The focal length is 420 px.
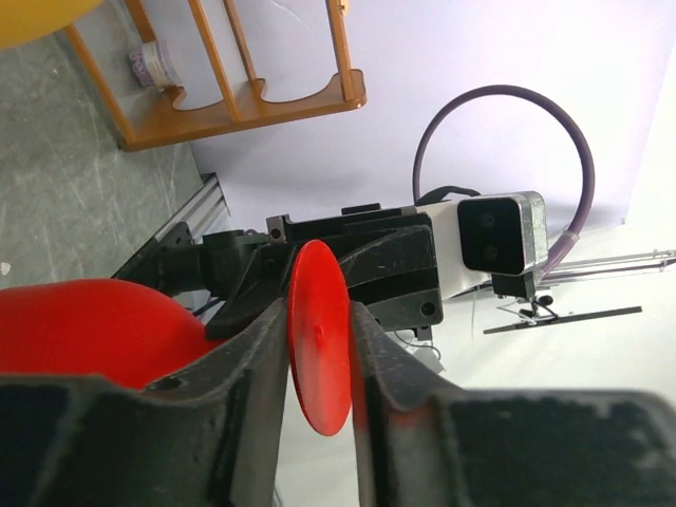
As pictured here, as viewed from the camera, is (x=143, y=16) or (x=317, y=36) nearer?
(x=143, y=16)

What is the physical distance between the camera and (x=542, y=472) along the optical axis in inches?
1.41

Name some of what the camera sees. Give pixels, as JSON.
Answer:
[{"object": "red bowl", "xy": [95, 327]}]

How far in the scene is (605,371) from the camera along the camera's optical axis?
3.428 ft

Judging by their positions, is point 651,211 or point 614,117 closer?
point 614,117

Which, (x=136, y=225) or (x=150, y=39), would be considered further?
(x=150, y=39)

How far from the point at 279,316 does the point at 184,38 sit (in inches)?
25.42

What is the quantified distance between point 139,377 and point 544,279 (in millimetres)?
883

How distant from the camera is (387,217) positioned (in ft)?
0.76

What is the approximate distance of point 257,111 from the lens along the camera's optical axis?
489mm

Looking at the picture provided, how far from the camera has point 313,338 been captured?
0.15m

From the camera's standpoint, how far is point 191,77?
71.1 centimetres

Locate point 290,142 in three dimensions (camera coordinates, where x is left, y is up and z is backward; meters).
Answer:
(0.085, 0.211, -0.765)

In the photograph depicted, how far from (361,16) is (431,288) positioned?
0.60m

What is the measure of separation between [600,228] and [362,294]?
2.907 ft

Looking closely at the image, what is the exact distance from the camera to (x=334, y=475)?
1.20 m

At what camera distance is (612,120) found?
0.77m

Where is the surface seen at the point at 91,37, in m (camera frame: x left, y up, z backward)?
(0.289, 0.257, -0.480)
